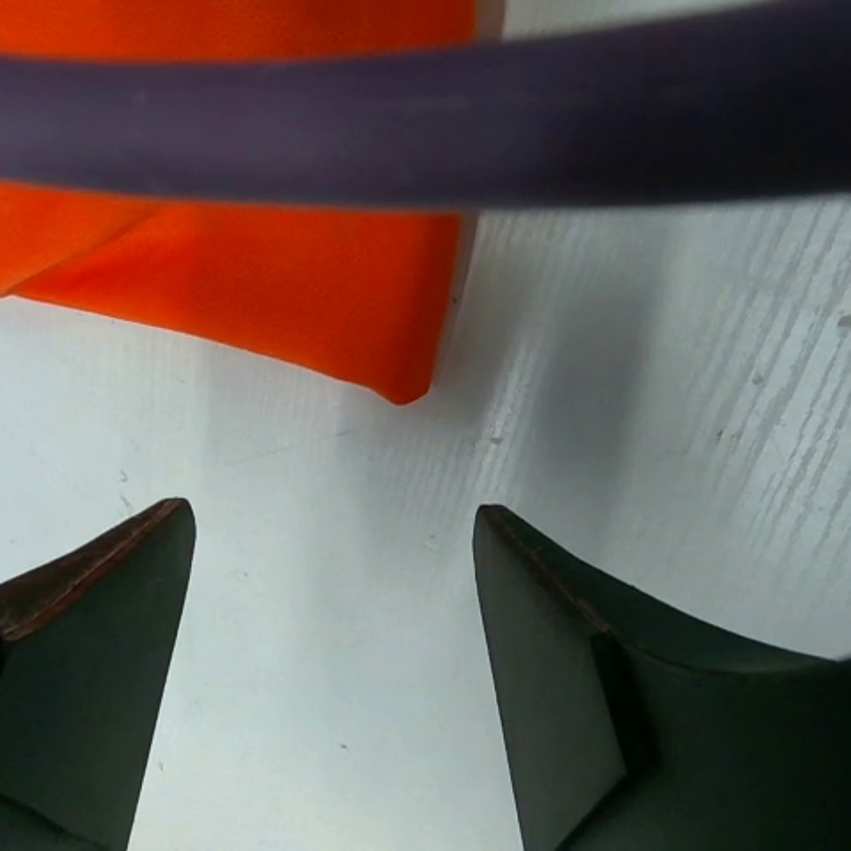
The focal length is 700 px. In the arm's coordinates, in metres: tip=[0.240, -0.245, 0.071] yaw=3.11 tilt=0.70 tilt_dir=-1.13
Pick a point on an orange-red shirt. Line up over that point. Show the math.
Orange-red shirt: pixel (238, 266)
Going straight down, the gripper lands at: (405, 446)
Offset right in the picture ≈ -0.044 m
Offset up in the picture ≈ 0.051 m
Picture right, in the arm's axes = (cos(yaw), sin(yaw)) = (cos(3.11), sin(3.11)) = (-1.000, 0.032)
Picture up, in the arm's axes = (-sin(yaw), cos(yaw)) = (-0.032, -1.000)
Move = offset right * picture right + offset up * picture up = -0.044 * (-1.000, 0.032) + 0.051 * (-0.032, -1.000) = (0.042, -0.052) m
Target = tip + move = (0.240, -0.245) + (0.042, -0.052) = (0.282, -0.297) m
Distance to move = sqrt(0.042^2 + (-0.052)^2) = 0.067 m
Already lined up (within 0.02 m)? 0.067 >= 0.02, so no
